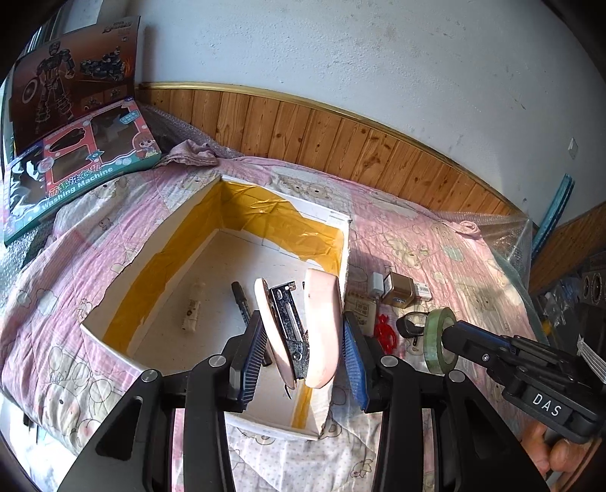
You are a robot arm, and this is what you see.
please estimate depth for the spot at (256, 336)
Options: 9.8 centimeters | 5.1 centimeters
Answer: 9.8 centimeters
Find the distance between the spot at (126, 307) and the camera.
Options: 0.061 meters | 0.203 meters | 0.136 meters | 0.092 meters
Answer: 0.203 meters
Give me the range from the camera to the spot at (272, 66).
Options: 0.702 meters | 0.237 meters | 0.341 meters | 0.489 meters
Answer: 0.489 meters
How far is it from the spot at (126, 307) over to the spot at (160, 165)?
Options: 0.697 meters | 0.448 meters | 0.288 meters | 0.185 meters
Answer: 0.448 meters
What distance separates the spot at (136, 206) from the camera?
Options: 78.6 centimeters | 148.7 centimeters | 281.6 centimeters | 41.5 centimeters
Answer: 41.5 centimeters
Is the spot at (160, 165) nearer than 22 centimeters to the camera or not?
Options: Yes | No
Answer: No
